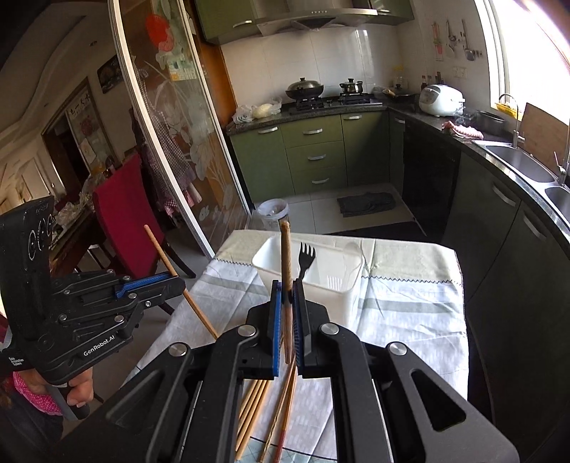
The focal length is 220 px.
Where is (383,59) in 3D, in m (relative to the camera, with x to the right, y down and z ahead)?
(0.974, -1.708, 1.451)

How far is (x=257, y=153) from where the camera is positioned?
5.490ft

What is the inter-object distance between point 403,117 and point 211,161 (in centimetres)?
131.3

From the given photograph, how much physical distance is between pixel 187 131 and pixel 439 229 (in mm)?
1552

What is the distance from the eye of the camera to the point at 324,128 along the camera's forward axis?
1515 millimetres

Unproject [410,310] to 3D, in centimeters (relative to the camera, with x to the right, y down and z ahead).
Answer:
(23.3, 13.9, 33.8)

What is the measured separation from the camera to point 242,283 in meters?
0.49

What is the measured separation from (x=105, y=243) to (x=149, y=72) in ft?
6.06

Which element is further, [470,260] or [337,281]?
[470,260]

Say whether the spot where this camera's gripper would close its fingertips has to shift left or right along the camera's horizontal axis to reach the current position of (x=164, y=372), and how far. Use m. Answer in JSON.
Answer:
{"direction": "left", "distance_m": 0.041}

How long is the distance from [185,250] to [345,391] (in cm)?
200.7

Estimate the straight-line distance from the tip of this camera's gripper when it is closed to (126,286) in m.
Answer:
0.13

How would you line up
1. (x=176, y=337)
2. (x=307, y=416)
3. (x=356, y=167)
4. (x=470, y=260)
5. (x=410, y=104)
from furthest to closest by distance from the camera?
(x=356, y=167) > (x=410, y=104) > (x=470, y=260) > (x=176, y=337) > (x=307, y=416)

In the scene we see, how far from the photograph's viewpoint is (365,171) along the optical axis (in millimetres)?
1750

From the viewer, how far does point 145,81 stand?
0.65 metres

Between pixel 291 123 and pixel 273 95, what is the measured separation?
0.59 m

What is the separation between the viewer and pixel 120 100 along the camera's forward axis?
169.9 centimetres

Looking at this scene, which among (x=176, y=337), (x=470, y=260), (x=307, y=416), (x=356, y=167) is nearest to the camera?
(x=307, y=416)

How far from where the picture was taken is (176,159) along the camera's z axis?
0.93 meters

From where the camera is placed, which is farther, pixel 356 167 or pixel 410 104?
pixel 356 167

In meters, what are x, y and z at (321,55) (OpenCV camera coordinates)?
(0.357, -1.672, 1.505)

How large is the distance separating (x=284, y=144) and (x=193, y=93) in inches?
31.63

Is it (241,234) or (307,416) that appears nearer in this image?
(307,416)

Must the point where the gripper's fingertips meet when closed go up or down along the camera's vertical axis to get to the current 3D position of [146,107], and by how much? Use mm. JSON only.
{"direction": "up", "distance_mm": 583}

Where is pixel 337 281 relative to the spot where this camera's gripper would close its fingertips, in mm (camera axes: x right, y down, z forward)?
(76, 29, 172)

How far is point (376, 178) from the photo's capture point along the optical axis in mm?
1791

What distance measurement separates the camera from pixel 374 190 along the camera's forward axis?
1.86m
